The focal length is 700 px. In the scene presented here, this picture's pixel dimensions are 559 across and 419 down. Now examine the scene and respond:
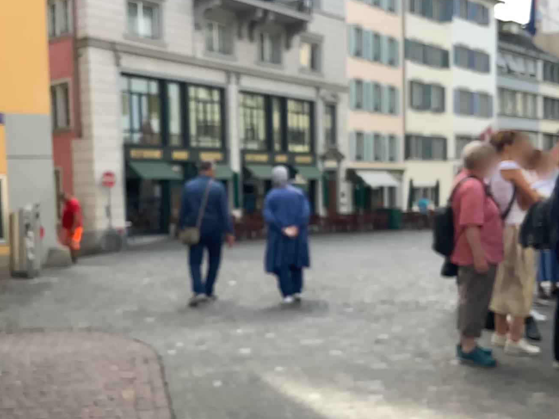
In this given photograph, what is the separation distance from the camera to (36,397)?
4397mm

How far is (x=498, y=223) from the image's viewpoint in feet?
16.1

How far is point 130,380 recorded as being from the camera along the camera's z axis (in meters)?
4.82

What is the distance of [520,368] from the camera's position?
4794mm

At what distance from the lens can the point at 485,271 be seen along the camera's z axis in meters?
4.92

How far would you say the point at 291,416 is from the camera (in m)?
3.95

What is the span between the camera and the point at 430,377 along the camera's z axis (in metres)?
4.62

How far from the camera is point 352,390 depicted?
4380 millimetres
